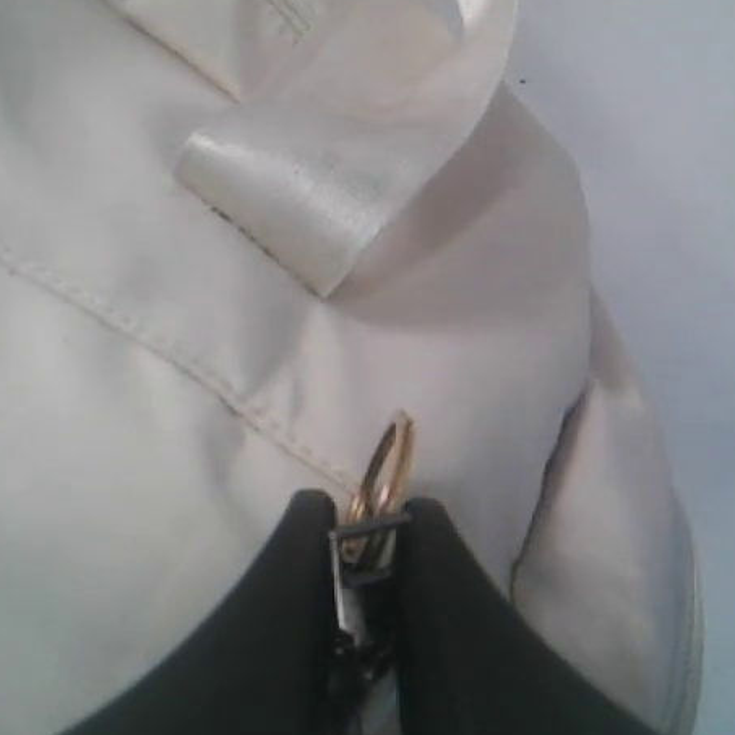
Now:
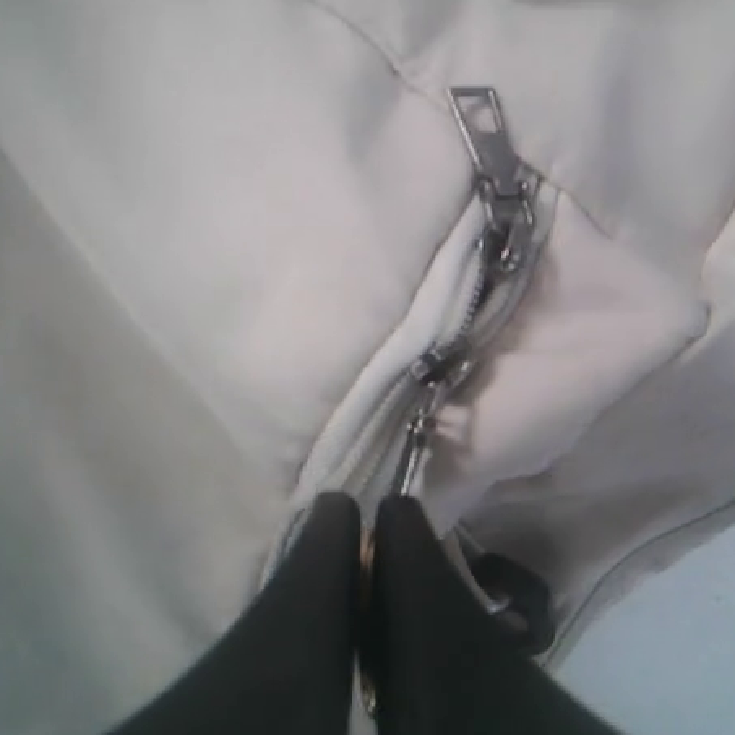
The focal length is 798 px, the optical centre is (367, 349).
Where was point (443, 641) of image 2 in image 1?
on the gripper
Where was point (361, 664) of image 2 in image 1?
on the gripper
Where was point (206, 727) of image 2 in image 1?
on the gripper
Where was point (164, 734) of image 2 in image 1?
on the gripper
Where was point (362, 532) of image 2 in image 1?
on the gripper
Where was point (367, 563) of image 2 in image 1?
on the gripper
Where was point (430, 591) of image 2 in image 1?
on the gripper
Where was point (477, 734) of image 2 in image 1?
on the gripper
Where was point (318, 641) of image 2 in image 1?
on the gripper
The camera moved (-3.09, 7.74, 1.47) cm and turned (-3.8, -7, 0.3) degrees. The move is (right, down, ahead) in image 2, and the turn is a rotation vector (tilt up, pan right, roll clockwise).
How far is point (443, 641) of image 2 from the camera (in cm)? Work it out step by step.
In image 1: it moves with the camera, so can't triangulate
Estimated depth ≈ 7.9 cm
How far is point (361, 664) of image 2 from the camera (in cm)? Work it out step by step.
In image 1: it moves with the camera, so can't triangulate
Estimated depth ≈ 10.8 cm
